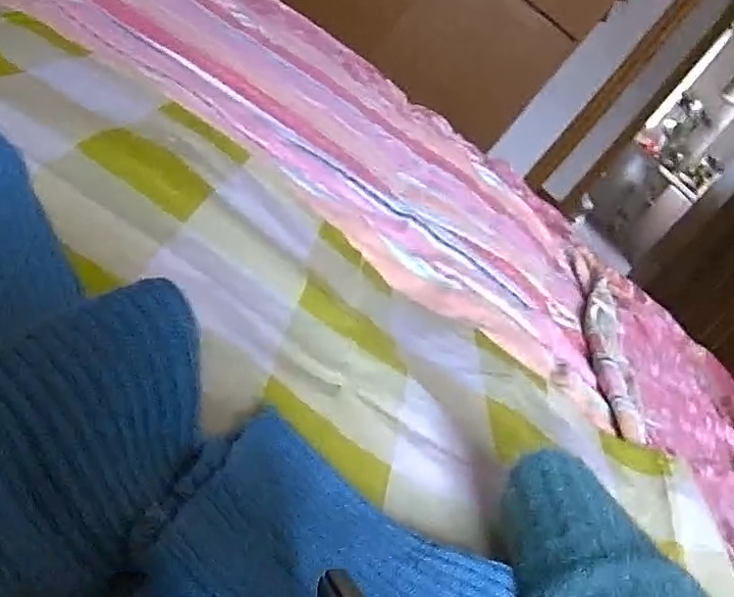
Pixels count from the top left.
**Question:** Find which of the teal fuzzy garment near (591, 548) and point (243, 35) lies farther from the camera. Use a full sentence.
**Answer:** As for the teal fuzzy garment near (591, 548) and point (243, 35), the farther away is point (243, 35).

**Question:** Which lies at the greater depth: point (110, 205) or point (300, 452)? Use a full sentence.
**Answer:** When point (110, 205) and point (300, 452) are compared by camera distance, the farther is point (110, 205).

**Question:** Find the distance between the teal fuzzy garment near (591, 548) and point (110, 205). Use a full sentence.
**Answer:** Going straight from the teal fuzzy garment near (591, 548) to point (110, 205) covers 20.8 cm.

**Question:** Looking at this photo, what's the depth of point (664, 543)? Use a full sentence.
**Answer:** The camera is separated from point (664, 543) by 40.2 cm.

